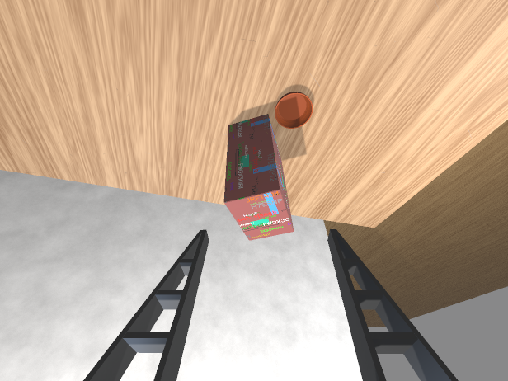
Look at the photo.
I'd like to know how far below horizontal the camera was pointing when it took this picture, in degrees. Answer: 42
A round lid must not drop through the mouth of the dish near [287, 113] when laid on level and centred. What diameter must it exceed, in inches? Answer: 2.2
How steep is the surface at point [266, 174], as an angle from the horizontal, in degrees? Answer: 90
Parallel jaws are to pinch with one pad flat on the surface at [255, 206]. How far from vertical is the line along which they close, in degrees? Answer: 0
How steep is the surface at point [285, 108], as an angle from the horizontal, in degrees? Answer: 0
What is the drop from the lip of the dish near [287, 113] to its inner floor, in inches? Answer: 0.6
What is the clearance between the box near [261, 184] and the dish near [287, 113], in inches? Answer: 0.4
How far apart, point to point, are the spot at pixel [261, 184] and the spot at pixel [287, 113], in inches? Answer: 6.3
